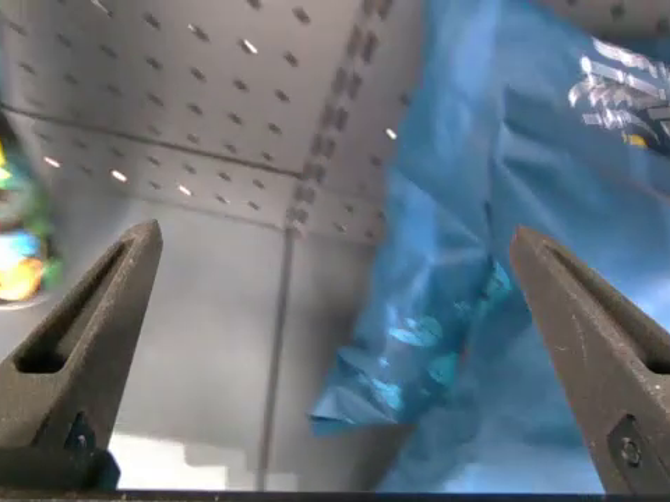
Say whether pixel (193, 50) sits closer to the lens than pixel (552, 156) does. no
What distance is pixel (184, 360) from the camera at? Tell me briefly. 29.1 cm from the camera.
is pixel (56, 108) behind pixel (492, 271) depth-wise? yes
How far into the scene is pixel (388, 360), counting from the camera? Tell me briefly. Roughly 22.8 cm from the viewpoint.
